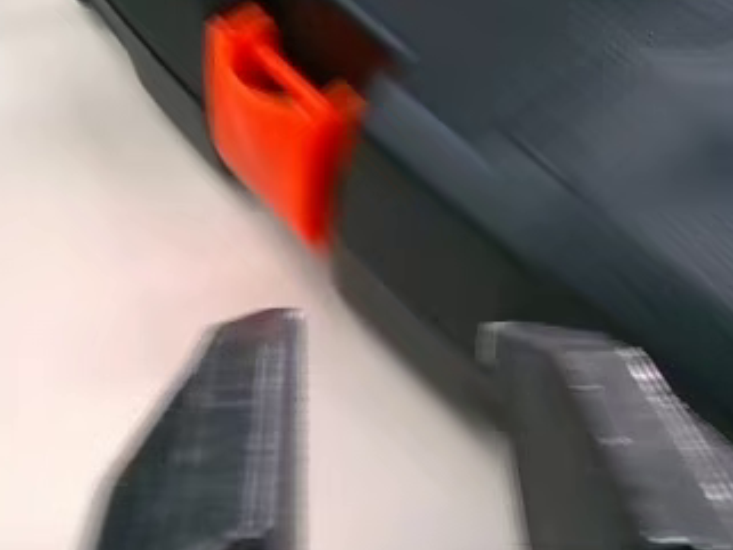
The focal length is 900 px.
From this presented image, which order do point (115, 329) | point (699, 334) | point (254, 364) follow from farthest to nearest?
point (115, 329) > point (699, 334) > point (254, 364)

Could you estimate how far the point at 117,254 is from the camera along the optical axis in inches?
7.26

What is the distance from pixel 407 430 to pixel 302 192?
0.150 ft

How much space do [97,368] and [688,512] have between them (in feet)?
0.41

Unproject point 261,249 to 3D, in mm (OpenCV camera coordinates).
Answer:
(-21, -5, 186)

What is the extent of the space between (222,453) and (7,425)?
107mm

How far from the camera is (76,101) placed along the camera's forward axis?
0.689ft

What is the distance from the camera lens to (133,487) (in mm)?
67

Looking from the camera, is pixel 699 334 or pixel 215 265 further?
pixel 215 265

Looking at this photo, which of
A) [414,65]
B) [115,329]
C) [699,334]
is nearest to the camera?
[699,334]

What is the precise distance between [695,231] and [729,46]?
3.7cm

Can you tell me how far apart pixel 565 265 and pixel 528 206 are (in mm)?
10

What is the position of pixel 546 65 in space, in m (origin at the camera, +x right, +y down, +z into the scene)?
(0.026, -0.031, 0.135)

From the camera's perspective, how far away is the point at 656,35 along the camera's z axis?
13.8cm

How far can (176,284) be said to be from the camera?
180mm

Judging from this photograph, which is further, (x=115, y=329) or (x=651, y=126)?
(x=115, y=329)

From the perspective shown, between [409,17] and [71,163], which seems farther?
[71,163]

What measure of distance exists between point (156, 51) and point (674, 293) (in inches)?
4.77

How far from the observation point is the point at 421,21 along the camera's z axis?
145 mm

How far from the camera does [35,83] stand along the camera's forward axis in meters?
0.21

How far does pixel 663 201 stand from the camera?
11.8 cm

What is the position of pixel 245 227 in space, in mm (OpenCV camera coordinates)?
(-25, -10, 190)

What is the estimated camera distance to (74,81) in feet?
0.70
